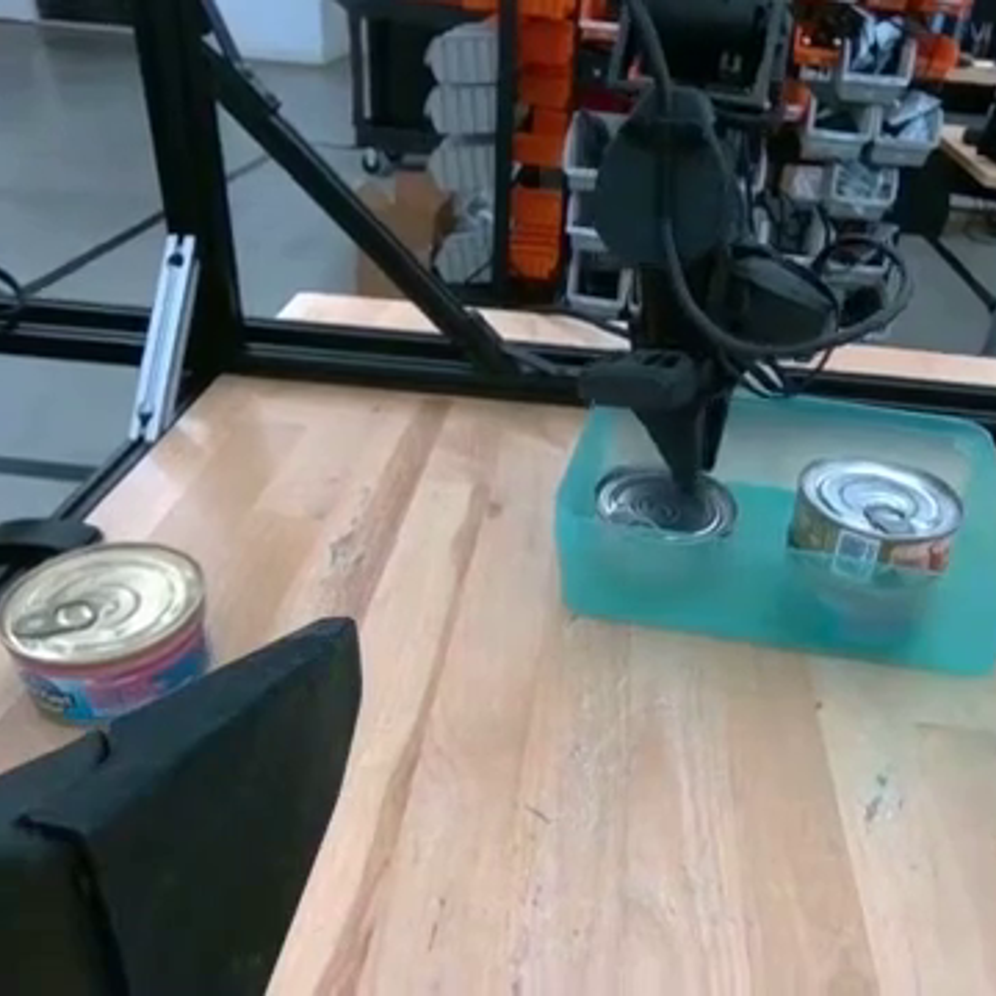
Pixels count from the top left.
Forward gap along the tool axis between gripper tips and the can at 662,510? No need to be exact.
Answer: Approximately 0.35 m.
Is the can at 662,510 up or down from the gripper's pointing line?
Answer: Down.
